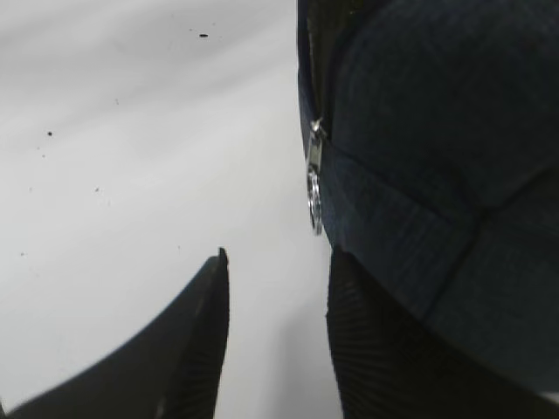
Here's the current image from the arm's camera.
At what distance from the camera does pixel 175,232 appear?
In this image, the depth of pixel 175,232 is roughly 22.7 cm.
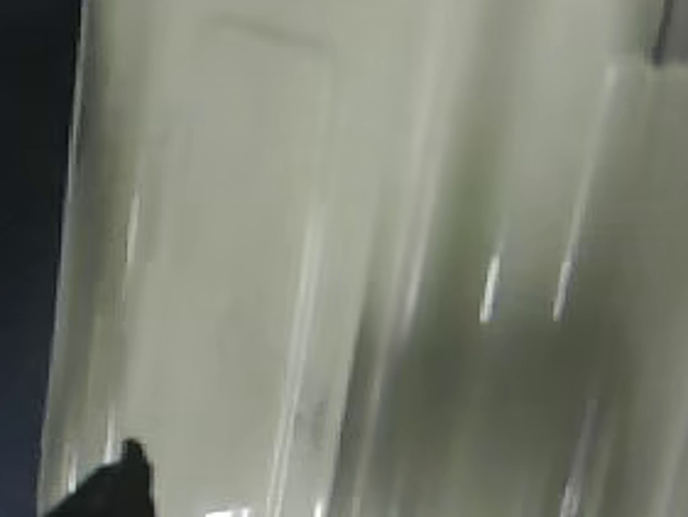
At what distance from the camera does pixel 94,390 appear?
In this image, the depth of pixel 94,390 is roughly 18.7 cm.
